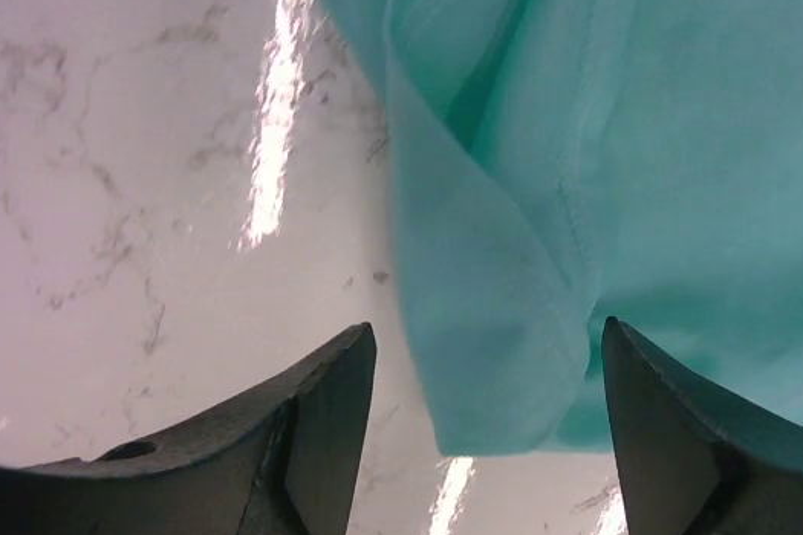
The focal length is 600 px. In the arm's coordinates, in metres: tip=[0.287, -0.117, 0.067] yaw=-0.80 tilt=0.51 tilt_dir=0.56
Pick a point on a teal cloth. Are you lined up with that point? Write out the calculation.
Teal cloth: at (490, 384)
Going straight down, the gripper lands at: (475, 296)
Error right in the image: about 0.004 m
Error up in the image: about -0.029 m
Image right, in the arm's axes = (cos(yaw), sin(yaw)) = (cos(-0.80), sin(-0.80)) = (0.697, -0.717)
Image up, in the arm's axes = (-sin(yaw), cos(yaw)) = (0.717, 0.697)
Move = error right * image right + error up * image up = 0.004 * (0.697, -0.717) + (-0.029) * (0.717, 0.697) = (-0.018, -0.023) m
Goal = tip + move = (0.287, -0.117) + (-0.018, -0.023) = (0.269, -0.140) m
Length of the move = sqrt((-0.018)^2 + (-0.023)^2) = 0.029 m
Lined up (within 0.02 m)? 0.029 >= 0.02, so no
